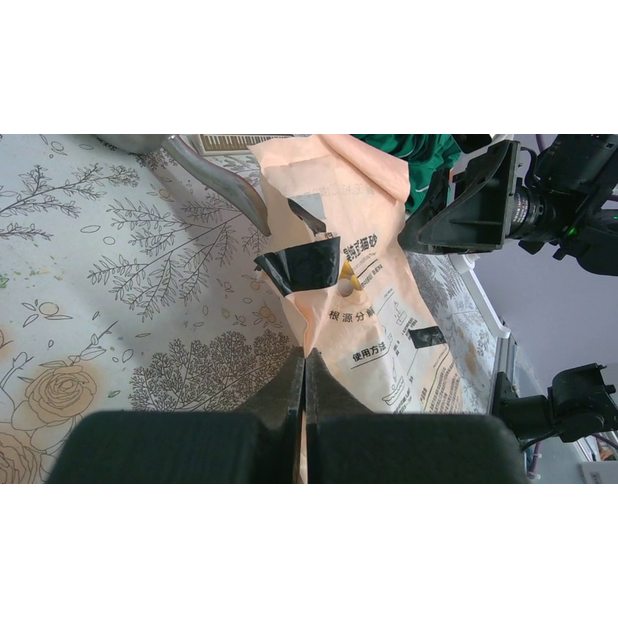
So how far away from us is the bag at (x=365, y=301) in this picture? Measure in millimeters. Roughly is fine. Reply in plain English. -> About 158 mm from the camera.
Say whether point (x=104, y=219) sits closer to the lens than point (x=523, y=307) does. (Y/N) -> Y
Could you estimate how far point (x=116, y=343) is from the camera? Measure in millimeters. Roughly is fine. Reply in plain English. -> Approximately 176 mm.
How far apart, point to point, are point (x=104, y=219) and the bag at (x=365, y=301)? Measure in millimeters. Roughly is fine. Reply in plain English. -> It comes to 171 mm.
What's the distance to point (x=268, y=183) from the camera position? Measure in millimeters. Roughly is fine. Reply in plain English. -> I'd estimate 189 mm.
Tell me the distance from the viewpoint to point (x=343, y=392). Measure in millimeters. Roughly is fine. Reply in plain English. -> I'd estimate 90 mm.
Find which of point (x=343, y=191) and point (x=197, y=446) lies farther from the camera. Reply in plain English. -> Point (x=343, y=191) is deeper.
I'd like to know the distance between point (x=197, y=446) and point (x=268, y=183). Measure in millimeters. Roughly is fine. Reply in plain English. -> Best guess: 183 mm.
